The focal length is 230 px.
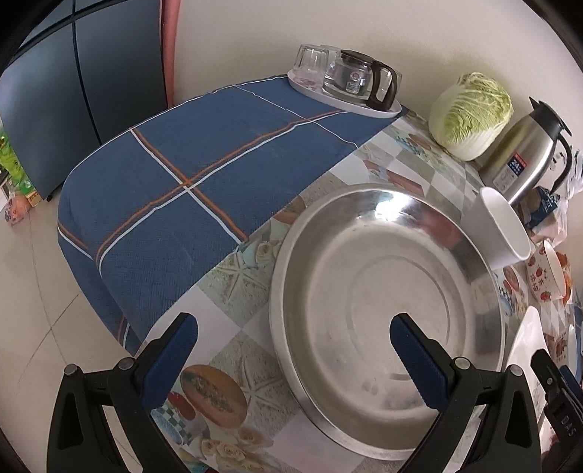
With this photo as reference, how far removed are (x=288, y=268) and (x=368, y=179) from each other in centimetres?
17.2

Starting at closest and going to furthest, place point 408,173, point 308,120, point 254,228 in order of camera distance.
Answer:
point 254,228 < point 408,173 < point 308,120

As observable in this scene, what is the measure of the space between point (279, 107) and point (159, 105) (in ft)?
3.50

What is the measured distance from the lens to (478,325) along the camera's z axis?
0.561 ft

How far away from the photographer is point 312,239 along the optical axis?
0.17 m

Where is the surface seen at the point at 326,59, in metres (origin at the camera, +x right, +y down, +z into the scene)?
(0.074, -0.382, 0.378)

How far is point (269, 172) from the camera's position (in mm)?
235

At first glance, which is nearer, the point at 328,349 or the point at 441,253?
the point at 328,349

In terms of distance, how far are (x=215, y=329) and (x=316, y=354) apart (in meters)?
0.07

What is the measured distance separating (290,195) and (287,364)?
15.7 cm

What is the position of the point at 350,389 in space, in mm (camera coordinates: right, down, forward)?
(42, 107, 129)

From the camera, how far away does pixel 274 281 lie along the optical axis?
136 mm

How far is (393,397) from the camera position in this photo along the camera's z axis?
0.13 meters

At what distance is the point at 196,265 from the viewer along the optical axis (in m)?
0.16

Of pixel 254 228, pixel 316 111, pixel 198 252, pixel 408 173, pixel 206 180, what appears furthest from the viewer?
pixel 316 111

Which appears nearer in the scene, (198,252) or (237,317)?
(237,317)

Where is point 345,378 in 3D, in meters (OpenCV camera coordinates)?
(0.038, 0.099, 0.134)

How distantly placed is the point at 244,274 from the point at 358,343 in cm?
10.1

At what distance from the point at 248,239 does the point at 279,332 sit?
0.294ft

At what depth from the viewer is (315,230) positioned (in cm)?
17.7

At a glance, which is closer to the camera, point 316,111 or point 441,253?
point 441,253

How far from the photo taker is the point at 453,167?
0.35 metres

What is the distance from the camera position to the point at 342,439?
0.08 metres
